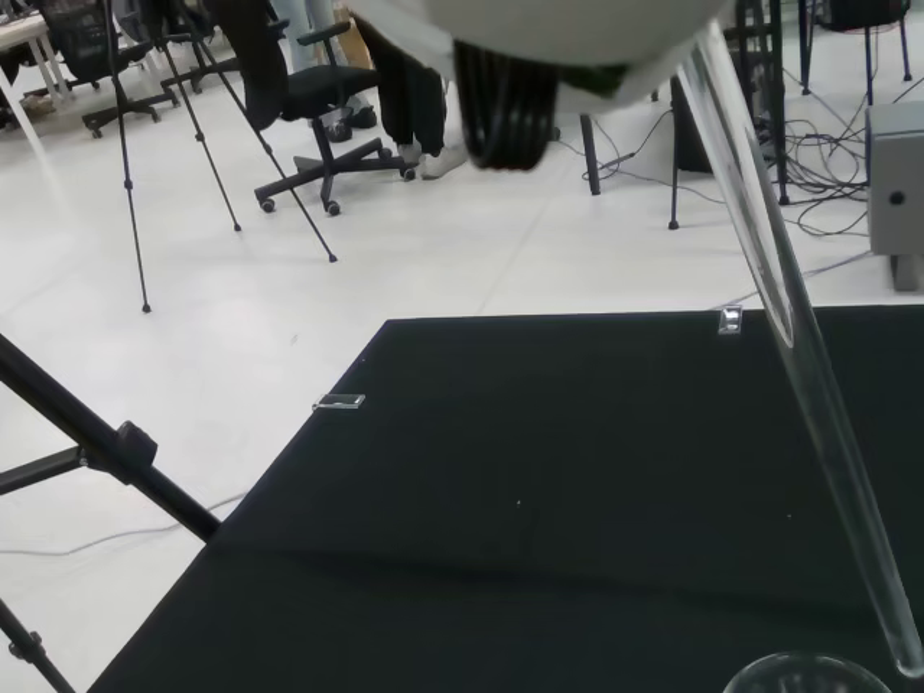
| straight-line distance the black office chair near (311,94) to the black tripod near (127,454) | 107.1 in |
